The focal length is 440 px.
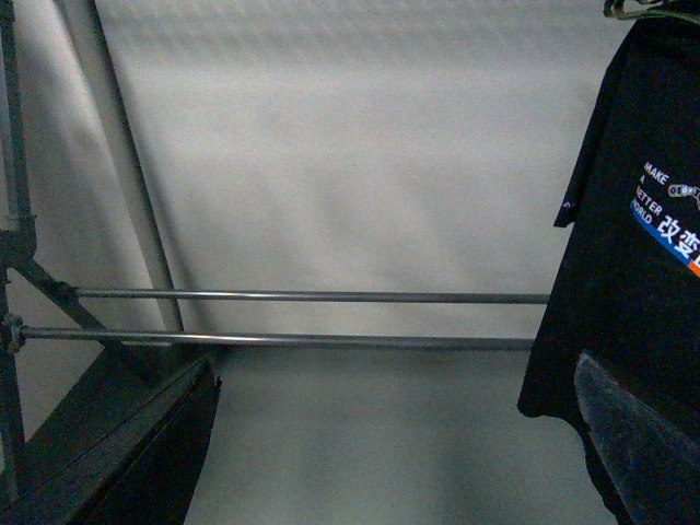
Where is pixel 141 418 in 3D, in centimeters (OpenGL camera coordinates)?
(-3.8, -2.7, -7.9)

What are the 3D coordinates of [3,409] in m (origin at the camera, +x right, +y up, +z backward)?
(-0.793, -0.324, -0.988)

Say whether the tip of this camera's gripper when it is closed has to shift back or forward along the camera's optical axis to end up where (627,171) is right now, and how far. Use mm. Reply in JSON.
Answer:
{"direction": "forward", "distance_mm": 526}

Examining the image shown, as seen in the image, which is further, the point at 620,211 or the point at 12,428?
the point at 12,428

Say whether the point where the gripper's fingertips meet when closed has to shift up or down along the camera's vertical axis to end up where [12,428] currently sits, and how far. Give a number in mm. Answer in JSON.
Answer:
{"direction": "down", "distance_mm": 352}

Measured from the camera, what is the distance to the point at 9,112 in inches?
36.59

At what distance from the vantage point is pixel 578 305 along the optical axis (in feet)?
2.454

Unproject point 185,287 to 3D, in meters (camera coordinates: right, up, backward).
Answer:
(-0.615, -0.071, -1.619)

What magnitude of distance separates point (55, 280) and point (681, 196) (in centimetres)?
130.5

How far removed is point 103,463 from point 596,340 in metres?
0.827

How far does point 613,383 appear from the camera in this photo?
87mm

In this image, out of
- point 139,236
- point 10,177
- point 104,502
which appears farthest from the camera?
point 139,236

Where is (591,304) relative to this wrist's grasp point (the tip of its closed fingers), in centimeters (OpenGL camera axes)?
(39.9, -3.9, -63.2)

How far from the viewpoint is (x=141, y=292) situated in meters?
1.100

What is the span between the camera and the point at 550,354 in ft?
2.664

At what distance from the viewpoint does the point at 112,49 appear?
120.9 cm

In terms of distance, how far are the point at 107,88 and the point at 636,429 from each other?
4.821 feet

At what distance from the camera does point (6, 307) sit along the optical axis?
0.952m

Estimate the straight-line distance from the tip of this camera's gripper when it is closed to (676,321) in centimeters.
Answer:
64.2

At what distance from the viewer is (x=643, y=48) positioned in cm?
56.7

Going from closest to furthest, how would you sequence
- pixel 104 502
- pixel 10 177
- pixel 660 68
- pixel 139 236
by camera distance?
pixel 104 502, pixel 660 68, pixel 10 177, pixel 139 236

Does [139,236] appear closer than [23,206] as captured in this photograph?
No

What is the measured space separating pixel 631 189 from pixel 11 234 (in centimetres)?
121.9

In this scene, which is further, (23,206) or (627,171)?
(23,206)

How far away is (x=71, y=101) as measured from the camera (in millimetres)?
1192

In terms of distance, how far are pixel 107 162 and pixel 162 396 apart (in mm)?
1418

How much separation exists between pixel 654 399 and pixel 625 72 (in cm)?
66.8
